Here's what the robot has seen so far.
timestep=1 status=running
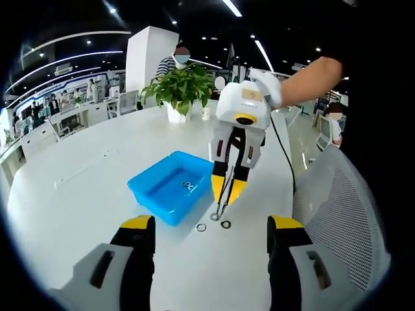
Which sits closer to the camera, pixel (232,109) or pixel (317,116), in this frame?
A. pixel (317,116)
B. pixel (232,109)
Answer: B.
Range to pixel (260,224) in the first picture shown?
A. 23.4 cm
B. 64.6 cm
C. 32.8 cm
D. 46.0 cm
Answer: A.
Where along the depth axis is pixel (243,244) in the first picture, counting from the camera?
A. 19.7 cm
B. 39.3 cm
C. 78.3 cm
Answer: A.
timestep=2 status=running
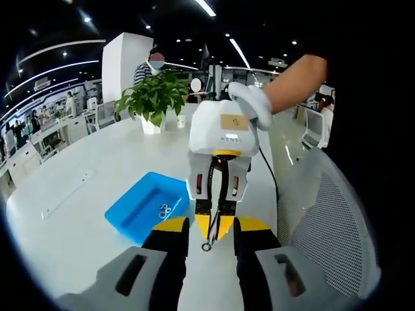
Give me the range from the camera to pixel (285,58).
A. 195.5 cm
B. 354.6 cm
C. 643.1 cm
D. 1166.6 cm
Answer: B.
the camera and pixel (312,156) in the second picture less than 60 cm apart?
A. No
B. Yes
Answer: B.
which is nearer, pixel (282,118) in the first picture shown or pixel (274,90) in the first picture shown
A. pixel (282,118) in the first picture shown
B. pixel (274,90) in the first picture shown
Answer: B.
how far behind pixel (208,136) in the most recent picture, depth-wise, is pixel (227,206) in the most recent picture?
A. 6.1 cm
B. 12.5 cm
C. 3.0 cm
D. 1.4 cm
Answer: A.
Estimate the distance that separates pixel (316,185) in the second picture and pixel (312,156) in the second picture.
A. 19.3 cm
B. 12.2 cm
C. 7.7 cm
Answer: C.
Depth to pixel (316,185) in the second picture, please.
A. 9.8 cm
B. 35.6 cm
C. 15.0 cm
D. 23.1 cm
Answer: D.
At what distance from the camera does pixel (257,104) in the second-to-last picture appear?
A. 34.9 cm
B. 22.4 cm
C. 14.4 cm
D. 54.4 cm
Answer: C.
